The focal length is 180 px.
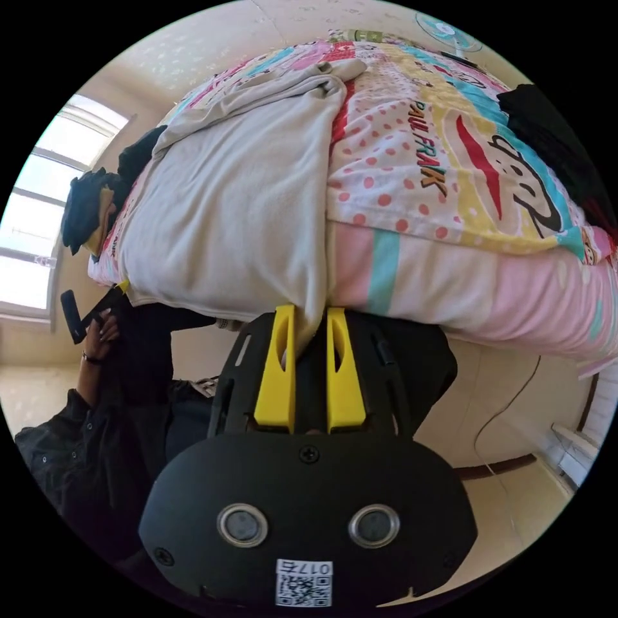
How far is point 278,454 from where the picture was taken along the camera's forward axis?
0.142 feet

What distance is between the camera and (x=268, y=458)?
0.04 m

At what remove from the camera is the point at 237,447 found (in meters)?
0.04

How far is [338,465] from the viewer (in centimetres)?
4.1

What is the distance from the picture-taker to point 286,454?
44 millimetres

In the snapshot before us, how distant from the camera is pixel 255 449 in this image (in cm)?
4.4

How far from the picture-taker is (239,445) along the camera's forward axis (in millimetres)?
45
